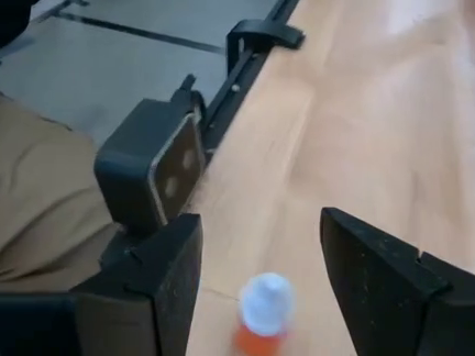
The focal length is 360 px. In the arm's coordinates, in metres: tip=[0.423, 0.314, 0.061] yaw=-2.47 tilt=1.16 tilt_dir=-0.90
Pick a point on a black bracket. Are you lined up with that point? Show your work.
Black bracket: at (256, 35)
Going straight down, the gripper lands at: (254, 305)
Offset right in the image ≈ 0.012 m
Offset up in the image ≈ 0.223 m
Image right, in the arm's axes = (cos(yaw), sin(yaw)) = (cos(-2.47), sin(-2.47)) = (-0.783, -0.622)
Image up, in the arm's axes = (-sin(yaw), cos(yaw)) = (0.622, -0.783)
Move = offset right × image right + offset up × image up = 0.012 × (-0.783, -0.622) + 0.223 × (0.622, -0.783) = (0.129, -0.182) m
Target = tip + move = (0.423, 0.314) + (0.129, -0.182) = (0.552, 0.132) m
Distance to move = √(0.129² + (-0.182)²) = 0.223 m
Lined up (within 0.02 m)? 0.223 ≥ 0.02, so no
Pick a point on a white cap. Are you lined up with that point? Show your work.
White cap: at (266, 306)
Going straight down, the gripper lands at: (254, 305)
Offset right in the image ≈ 0.001 m
Offset up in the image ≈ -0.018 m
Image right, in the arm's axes = (cos(yaw), sin(yaw)) = (cos(-2.47), sin(-2.47)) = (-0.783, -0.622)
Image up, in the arm's axes = (-sin(yaw), cos(yaw)) = (0.622, -0.783)
Move = offset right × image right + offset up × image up = 0.001 × (-0.783, -0.622) + (-0.018) × (0.622, -0.783) = (-0.012, 0.013) m
Target = tip + move = (0.423, 0.314) + (-0.012, 0.013) = (0.411, 0.327) m
Distance to move = √((-0.012)² + 0.013²) = 0.018 m
Lined up (within 0.02 m)? 0.018 < 0.02, so yes
